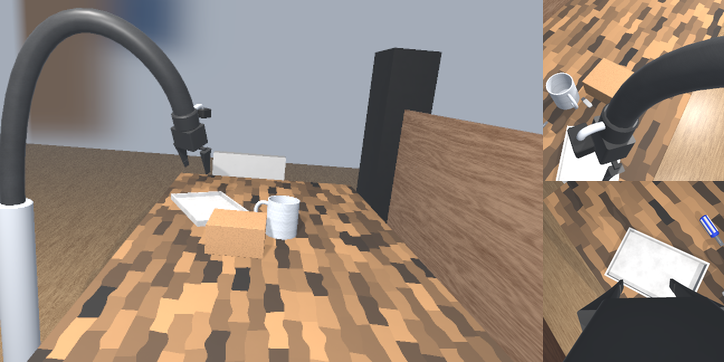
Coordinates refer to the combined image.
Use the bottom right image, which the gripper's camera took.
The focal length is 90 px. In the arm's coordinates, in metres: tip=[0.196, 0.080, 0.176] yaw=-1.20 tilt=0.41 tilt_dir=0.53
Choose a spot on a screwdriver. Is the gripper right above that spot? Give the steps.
Screwdriver: at (711, 229)
Where the gripper would land: (646, 281)
Offset right in the picture ≈ 0.186 m
Offset up in the picture ≈ 0.144 m
Picture right, in the arm's axes = (cos(yaw), sin(yaw)) = (cos(-1.20), sin(-1.20)) = (0.362, -0.932)
Picture up, in the arm's axes = (-sin(yaw), cos(yaw)) = (0.932, 0.362)
Move = offset right × picture right + offset up × picture up = 0.186 × (0.362, -0.932) + 0.144 × (0.932, 0.362) = (0.202, -0.121) m
Target = tip + move = (0.196, 0.080) + (0.202, -0.121) = (0.398, -0.041) m
Length of the move = √(0.202² + (-0.121)²) = 0.235 m
Lined up (within 0.02 m)? 0.235 ≥ 0.02, so no
